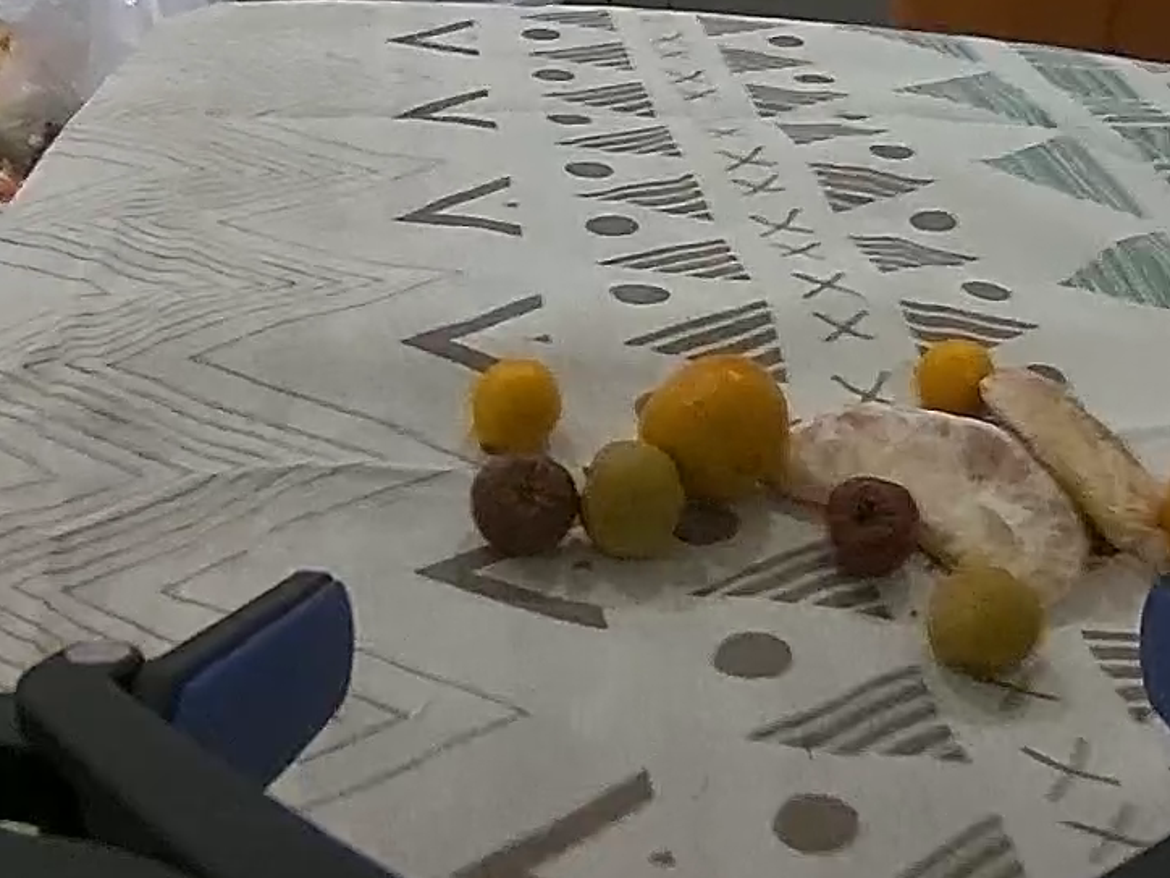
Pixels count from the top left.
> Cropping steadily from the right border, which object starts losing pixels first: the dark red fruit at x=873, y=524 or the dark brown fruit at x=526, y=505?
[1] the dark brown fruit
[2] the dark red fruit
2
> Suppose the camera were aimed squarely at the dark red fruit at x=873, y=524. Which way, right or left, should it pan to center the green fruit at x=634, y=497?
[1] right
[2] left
2
